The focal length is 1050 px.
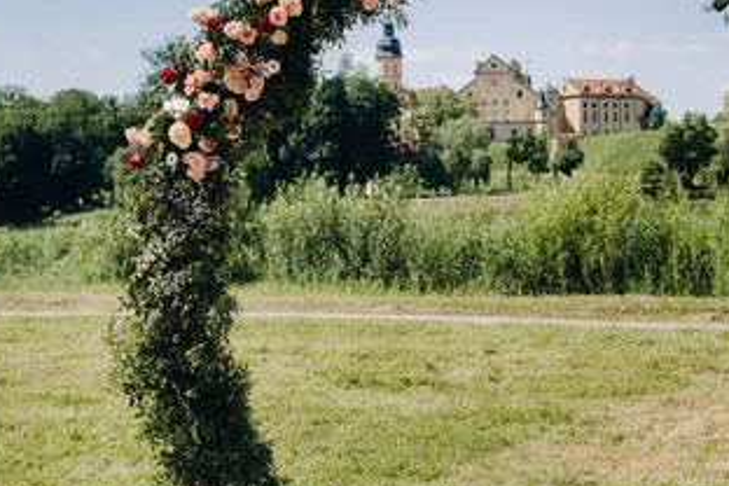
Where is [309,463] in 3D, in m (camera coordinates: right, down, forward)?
(-0.36, 1.48, 7.22)

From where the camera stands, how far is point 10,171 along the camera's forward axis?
183 feet

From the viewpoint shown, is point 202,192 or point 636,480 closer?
point 202,192

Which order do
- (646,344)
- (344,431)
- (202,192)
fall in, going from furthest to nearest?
(646,344) → (344,431) → (202,192)

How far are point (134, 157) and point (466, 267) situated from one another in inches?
375

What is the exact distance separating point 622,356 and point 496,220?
5454mm

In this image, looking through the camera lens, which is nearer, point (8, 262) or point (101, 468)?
point (101, 468)

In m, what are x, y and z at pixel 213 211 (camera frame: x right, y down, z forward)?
(-0.62, -0.13, 4.49)

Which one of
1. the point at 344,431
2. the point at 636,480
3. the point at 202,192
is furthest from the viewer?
the point at 344,431

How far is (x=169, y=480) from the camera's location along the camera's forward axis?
183 inches

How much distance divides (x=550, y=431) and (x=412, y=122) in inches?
2341

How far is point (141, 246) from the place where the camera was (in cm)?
458

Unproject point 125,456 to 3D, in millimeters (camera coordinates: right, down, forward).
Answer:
(-1649, 1483, 7617)

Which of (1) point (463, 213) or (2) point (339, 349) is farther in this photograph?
(1) point (463, 213)

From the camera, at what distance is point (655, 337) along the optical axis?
9835 millimetres

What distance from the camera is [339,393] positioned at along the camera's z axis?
8741 mm

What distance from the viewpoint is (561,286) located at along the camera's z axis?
12.9 metres

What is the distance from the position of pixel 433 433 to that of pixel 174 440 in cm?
338

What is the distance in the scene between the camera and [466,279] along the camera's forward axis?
13709mm

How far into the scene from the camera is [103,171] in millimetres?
54690

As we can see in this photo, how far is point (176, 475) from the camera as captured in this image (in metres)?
4.60

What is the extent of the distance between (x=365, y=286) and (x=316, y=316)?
224 cm

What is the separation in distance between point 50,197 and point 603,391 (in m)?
53.0
